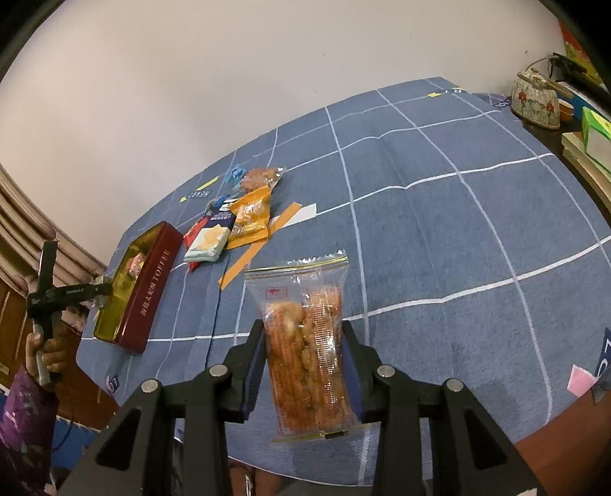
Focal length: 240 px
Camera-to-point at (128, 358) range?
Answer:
28.8 cm
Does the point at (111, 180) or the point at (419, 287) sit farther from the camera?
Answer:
the point at (111, 180)
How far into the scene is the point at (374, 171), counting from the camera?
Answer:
25.2 cm
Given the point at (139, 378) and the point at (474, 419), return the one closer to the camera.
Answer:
the point at (474, 419)
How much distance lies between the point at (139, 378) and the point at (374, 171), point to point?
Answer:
42.2 cm
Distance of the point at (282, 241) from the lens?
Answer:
25.6 cm
